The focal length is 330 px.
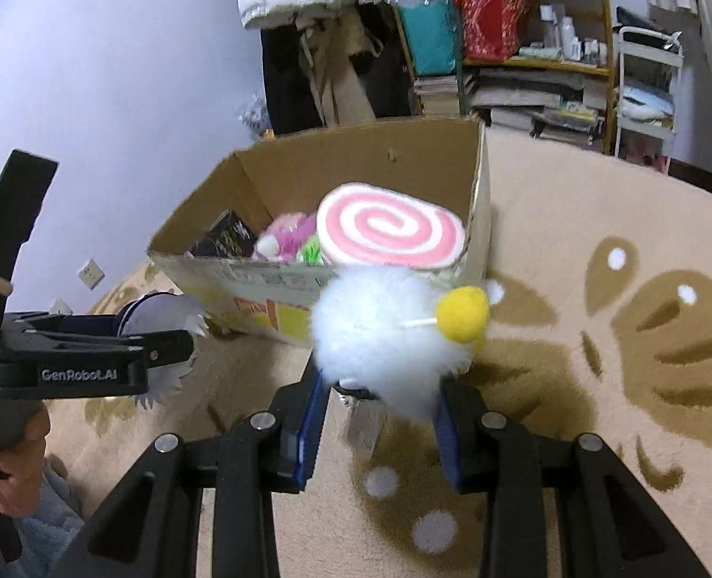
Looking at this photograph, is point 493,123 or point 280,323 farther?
point 493,123

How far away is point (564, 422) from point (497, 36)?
1.021 metres

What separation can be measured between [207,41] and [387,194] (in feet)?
4.259

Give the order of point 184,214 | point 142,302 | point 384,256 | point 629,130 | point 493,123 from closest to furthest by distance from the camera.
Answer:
point 384,256 < point 142,302 < point 184,214 < point 629,130 < point 493,123

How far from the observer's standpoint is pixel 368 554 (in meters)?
0.151

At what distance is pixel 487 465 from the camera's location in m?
0.064

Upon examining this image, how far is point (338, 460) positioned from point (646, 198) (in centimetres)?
40.0

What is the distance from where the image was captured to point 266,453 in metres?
0.072

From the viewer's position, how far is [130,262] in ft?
3.505

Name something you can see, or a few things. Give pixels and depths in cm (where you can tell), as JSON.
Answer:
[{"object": "box", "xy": [272, 288], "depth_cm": 19.1}, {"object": "beige patterned rug", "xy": [646, 320], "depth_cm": 17.5}, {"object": "white wire rack", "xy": [646, 90]}, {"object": "white fluffy toy", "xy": [380, 336], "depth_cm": 9.3}]

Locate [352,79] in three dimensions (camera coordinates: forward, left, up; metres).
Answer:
(0.995, 0.022, 0.738)

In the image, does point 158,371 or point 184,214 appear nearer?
point 158,371

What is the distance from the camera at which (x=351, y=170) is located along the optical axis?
0.276 metres

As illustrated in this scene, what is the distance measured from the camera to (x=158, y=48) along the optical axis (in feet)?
2.611

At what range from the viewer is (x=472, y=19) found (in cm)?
68.5

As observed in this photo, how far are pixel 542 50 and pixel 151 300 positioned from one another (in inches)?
43.22

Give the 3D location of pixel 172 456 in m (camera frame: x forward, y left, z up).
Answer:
(0.062, 0.044, -0.040)

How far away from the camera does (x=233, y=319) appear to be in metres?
0.270
